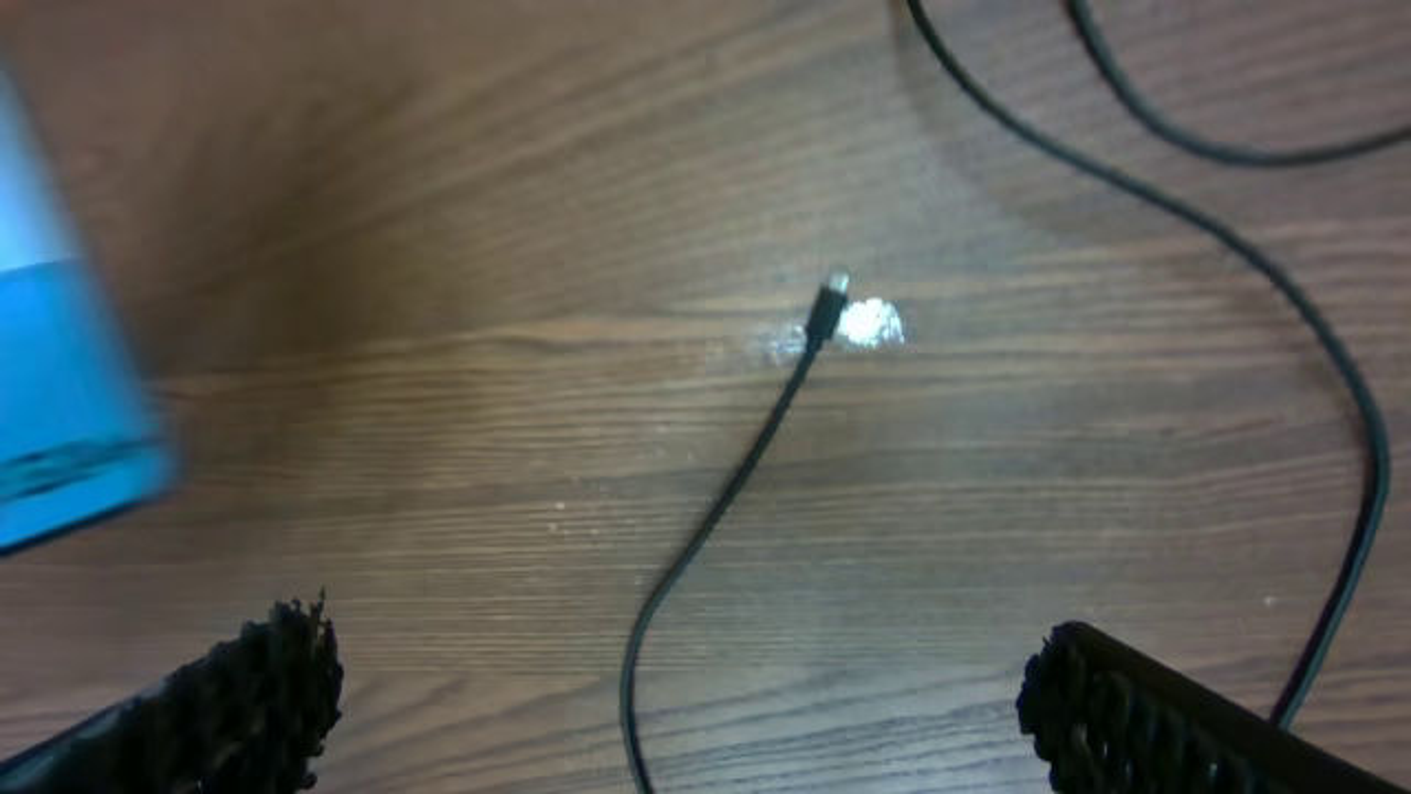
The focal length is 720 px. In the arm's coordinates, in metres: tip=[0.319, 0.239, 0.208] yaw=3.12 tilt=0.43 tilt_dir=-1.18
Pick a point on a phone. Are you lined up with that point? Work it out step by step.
Phone: at (84, 464)
Going straight down, the gripper lands at: (792, 457)
Error right in the image ≈ -0.138 m
Error up in the image ≈ 0.017 m
Image right, in the arm's axes = (cos(yaw), sin(yaw)) = (cos(3.12), sin(3.12)) = (-1.000, 0.022)
Image up, in the arm's axes = (-sin(yaw), cos(yaw)) = (-0.022, -1.000)
Move = error right × image right + error up × image up = -0.138 × (-1.000, 0.022) + 0.017 × (-0.022, -1.000) = (0.138, -0.020) m
Goal = tip + move = (0.319, 0.239) + (0.138, -0.020) = (0.457, 0.219) m
Distance to move = √(0.138² + (-0.020)²) = 0.139 m
Lined up (within 0.02 m)? 0.139 ≥ 0.02, so no
